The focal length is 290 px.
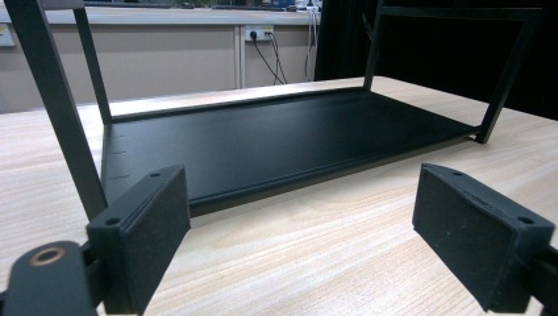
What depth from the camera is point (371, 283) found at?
175mm

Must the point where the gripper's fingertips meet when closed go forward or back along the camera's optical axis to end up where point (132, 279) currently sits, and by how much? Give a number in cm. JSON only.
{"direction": "back", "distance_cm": 4.8}

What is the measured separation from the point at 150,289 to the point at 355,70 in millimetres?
1599

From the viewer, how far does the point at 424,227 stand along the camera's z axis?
9.3 centimetres

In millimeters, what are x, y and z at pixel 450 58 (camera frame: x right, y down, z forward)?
(634, -363, 1037)

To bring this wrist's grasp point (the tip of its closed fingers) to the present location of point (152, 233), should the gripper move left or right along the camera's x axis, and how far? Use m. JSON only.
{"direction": "left", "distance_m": 0.043}

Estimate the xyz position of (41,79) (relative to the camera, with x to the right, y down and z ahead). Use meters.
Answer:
(-0.107, -0.035, 0.128)

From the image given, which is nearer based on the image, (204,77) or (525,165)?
(525,165)

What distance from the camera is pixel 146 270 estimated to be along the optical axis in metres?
0.071

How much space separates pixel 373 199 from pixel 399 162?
9.0 cm

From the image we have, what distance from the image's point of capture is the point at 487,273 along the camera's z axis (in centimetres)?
7.0

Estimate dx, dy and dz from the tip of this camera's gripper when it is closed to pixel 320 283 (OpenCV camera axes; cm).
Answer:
(1.6, 7.0, 6.1)

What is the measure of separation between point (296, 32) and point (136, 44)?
0.896 metres

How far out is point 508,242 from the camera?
65 millimetres

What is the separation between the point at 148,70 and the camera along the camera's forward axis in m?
1.372

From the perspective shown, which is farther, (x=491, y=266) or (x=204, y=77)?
(x=204, y=77)

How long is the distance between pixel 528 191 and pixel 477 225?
278 millimetres

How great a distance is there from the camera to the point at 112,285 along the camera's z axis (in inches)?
2.54

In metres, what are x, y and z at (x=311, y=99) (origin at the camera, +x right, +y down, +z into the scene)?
(0.056, -0.098, 0.478)

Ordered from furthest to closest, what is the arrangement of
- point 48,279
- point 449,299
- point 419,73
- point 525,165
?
1. point 419,73
2. point 525,165
3. point 449,299
4. point 48,279

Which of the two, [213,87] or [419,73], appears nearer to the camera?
[419,73]

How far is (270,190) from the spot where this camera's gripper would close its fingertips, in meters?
0.128

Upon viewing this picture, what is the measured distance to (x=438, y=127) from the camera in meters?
0.401

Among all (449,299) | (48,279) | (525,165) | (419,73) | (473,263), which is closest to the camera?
(48,279)

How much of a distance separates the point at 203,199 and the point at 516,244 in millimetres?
189

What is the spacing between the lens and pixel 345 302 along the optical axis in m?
0.162

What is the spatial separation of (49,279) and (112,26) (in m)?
1.481
